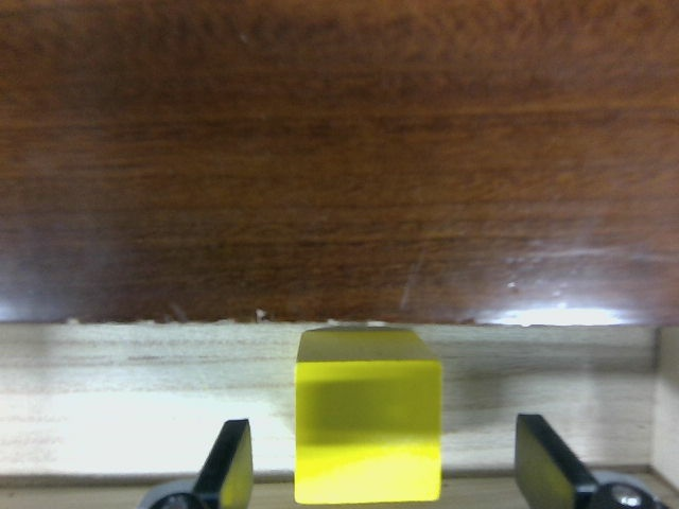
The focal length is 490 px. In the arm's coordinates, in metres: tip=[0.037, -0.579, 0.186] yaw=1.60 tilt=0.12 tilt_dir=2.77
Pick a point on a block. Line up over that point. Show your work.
Block: pixel (366, 382)
Where the gripper would land: (379, 430)
Gap right in the image: about -0.004 m
Gap up in the image: about 0.016 m
Image right, in the arm's axes = (cos(yaw), sin(yaw)) = (cos(1.60), sin(1.60)) = (-0.029, 1.000)
Image up, in the arm's axes = (-sin(yaw), cos(yaw)) = (-1.000, -0.029)
Move = gap right * image right + gap up * image up = -0.004 * (-0.029, 1.000) + 0.016 * (-1.000, -0.029) = (-0.016, -0.004) m
New position = tip + move = (0.037, -0.579) + (-0.016, -0.004) = (0.021, -0.583) m
Distance to move = sqrt((-0.016)^2 + (-0.004)^2) = 0.016 m
Lined up to begin with (within 0.02 m)? 0.016 < 0.02, so yes
